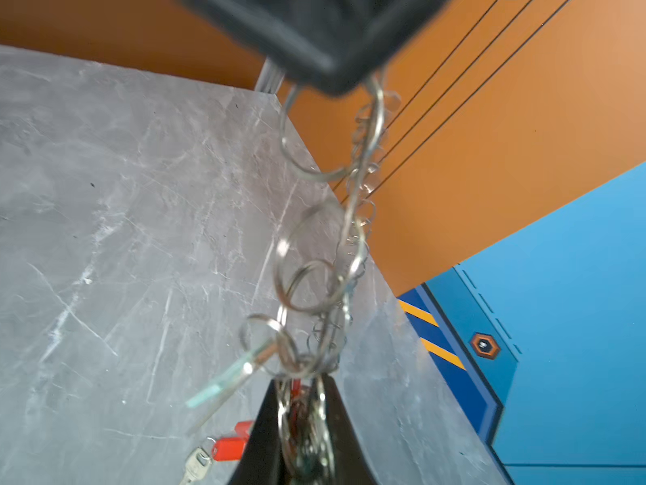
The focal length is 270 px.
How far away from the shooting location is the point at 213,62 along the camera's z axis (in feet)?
2.00

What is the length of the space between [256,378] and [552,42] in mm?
576

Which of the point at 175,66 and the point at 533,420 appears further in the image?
the point at 175,66

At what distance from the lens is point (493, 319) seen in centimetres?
50.0

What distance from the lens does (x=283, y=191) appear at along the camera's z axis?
575 millimetres

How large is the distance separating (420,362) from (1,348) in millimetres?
604

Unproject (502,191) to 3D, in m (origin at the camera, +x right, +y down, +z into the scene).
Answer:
(0.280, -0.076, 0.453)

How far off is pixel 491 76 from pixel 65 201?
0.63 m

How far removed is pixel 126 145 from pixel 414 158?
50.5 cm

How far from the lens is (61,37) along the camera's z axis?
0.43 meters

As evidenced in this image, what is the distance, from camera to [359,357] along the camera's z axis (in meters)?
0.48

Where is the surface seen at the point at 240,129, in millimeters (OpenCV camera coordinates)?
(-188, -237, 592)

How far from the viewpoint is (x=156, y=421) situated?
0.28 metres

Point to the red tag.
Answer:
(229, 449)

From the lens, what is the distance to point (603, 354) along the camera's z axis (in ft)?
1.37

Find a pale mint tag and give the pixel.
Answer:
(223,388)

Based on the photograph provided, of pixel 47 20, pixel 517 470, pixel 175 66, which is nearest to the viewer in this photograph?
pixel 47 20

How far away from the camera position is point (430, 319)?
22.60 inches
